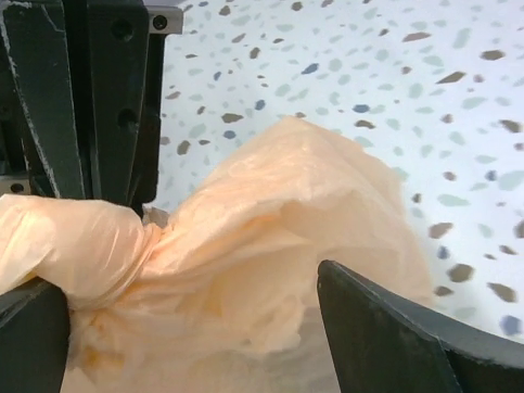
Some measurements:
State the distance between the gripper fingertips and the gathered plastic bag at [237, 262]. (in millimeters)
13
